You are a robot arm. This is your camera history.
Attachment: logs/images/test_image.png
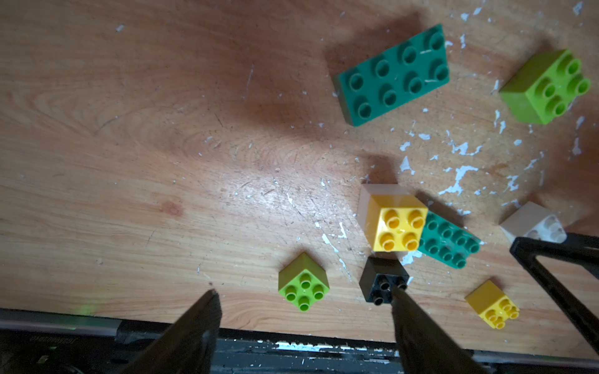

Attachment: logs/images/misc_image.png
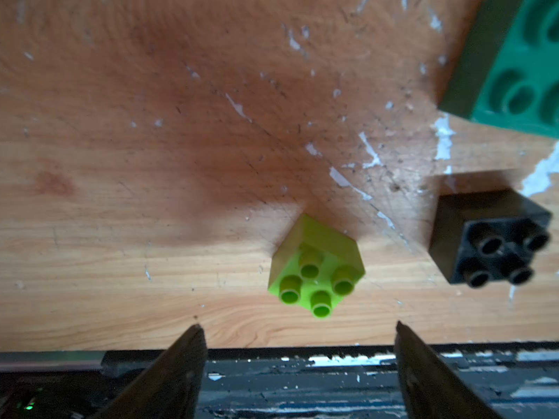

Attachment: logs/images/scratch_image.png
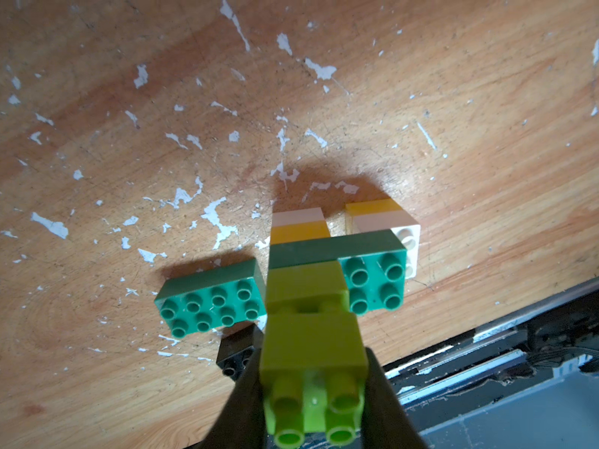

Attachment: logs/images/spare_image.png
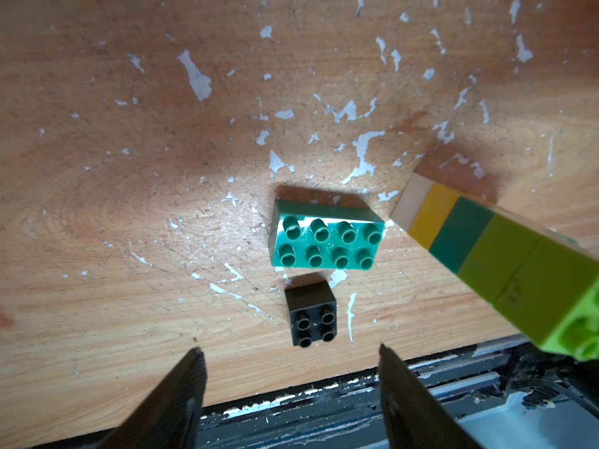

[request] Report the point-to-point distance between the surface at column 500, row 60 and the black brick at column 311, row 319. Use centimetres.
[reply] 18.0
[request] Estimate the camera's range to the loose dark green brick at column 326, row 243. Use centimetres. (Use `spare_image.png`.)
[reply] 14.7
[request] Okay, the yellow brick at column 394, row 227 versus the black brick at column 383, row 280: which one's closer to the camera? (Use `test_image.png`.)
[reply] yellow brick
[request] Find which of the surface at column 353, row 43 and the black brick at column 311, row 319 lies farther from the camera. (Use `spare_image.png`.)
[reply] black brick at column 311, row 319
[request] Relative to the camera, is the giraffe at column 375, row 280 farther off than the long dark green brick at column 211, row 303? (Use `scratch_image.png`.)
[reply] No.
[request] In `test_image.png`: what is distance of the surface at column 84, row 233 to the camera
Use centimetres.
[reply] 16.0
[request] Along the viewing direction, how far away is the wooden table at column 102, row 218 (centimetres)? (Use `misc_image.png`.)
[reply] 11.8
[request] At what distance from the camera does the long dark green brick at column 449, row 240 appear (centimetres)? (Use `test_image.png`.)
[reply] 17.2
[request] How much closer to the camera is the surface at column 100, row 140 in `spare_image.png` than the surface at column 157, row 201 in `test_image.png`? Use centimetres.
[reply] 4.3
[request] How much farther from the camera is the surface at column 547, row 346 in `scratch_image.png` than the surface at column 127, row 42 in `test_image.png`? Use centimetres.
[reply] 11.3
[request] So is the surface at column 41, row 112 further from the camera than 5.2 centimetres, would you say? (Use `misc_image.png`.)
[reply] Yes.
